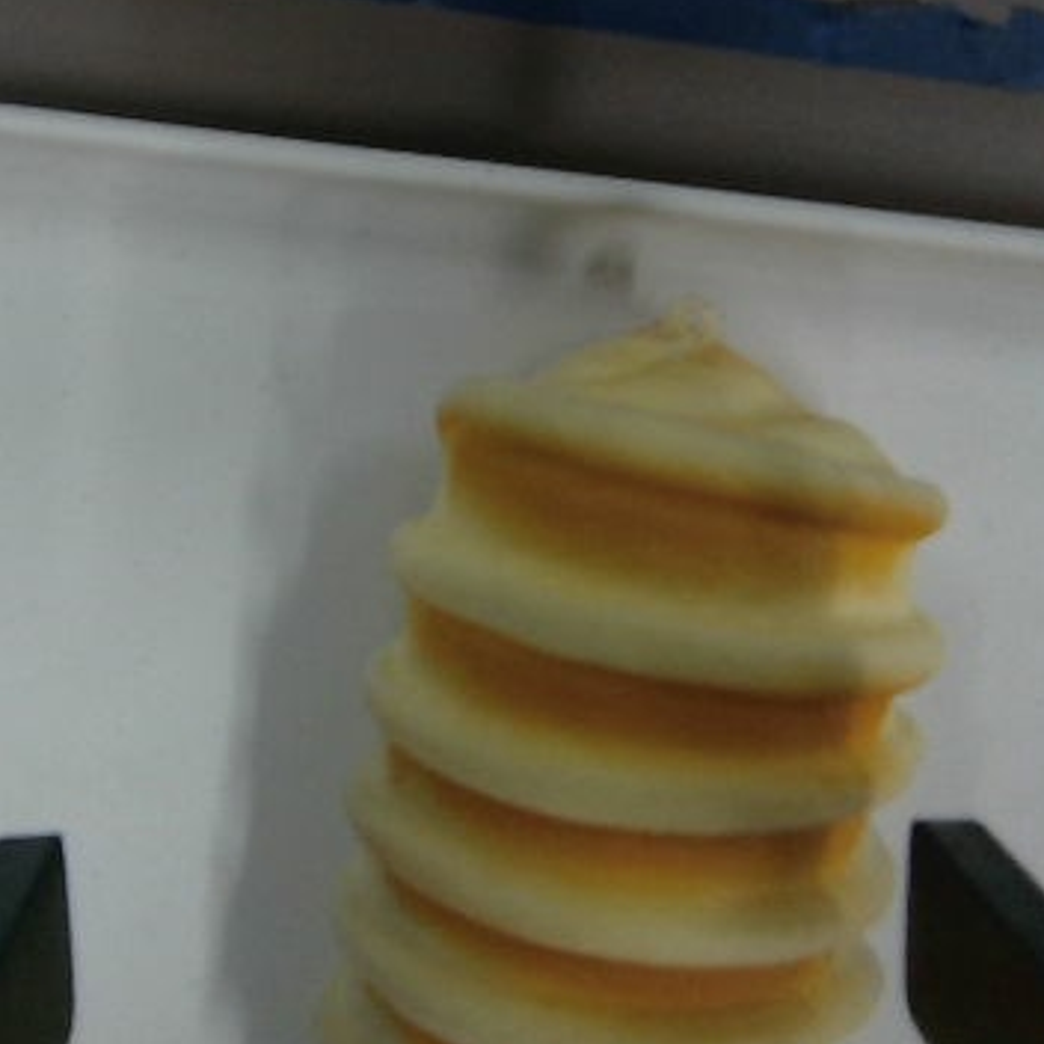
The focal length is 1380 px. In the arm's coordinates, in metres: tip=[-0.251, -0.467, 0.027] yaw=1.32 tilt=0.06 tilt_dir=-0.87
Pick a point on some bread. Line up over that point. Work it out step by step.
Bread: pixel (651, 716)
Going straight down, the gripper lands at: (478, 858)
Gap right in the picture ≈ 0.018 m
Gap up in the picture ≈ 0.023 m
Picture right, in the arm's axes = (cos(yaw), sin(yaw)) = (cos(1.32), sin(1.32)) = (0.248, 0.969)
Picture up, in the arm's axes = (-sin(yaw), cos(yaw)) = (-0.969, 0.248)
Move = gap right × picture right + gap up × picture up = 0.018 × (0.248, 0.969) + 0.023 × (-0.969, 0.248) = (-0.018, 0.023) m
Goal = tip + move = (-0.251, -0.467) + (-0.018, 0.023) = (-0.269, -0.444) m
Length of the move = √((-0.018)² + 0.023²) = 0.029 m
Lined up to begin with (within 0.02 m)? 0.029 ≥ 0.02, so no
